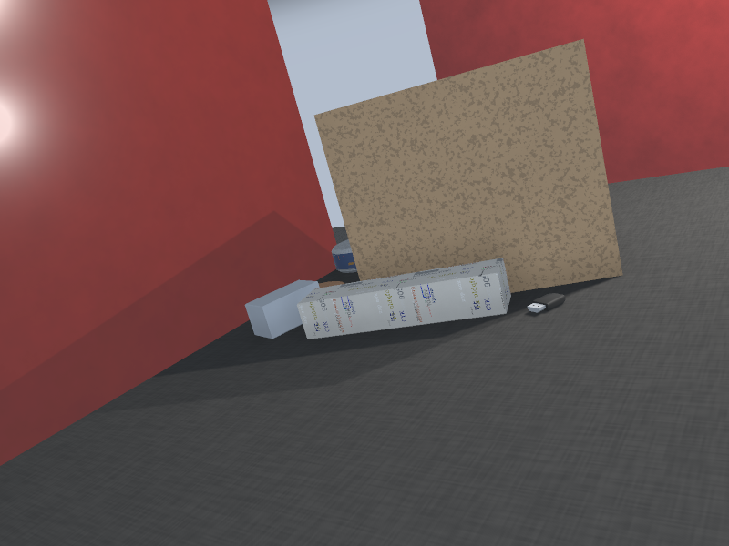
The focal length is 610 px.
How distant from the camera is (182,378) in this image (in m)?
0.636

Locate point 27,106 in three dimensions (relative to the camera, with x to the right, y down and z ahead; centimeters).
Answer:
(-47.4, -23.6, 86.3)

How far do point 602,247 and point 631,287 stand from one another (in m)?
0.049

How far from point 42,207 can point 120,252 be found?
13.3 centimetres

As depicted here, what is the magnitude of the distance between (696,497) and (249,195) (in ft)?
3.296

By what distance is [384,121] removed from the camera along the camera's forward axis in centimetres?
60.1

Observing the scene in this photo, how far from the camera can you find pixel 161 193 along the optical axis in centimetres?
102.7

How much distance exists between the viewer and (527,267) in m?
0.608

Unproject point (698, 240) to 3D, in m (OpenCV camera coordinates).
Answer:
(0.339, -0.033, 0.622)

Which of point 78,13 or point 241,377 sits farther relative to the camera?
point 78,13

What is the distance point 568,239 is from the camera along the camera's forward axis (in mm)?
589

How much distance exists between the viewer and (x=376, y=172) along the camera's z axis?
24.36 inches

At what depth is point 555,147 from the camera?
566 mm

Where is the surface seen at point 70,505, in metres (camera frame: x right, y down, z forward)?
(-0.210, 0.167, 0.439)

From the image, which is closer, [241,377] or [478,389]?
[478,389]

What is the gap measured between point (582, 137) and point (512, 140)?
0.062m

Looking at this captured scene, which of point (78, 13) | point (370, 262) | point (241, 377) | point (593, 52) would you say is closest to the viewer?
point (241, 377)

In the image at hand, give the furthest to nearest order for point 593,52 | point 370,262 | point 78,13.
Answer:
point 593,52 > point 78,13 > point 370,262

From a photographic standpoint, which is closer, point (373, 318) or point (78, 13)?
point (373, 318)

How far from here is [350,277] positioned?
2.799 ft

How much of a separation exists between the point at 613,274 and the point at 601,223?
0.052m

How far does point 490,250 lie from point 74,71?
699 millimetres

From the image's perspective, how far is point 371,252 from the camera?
0.648 metres
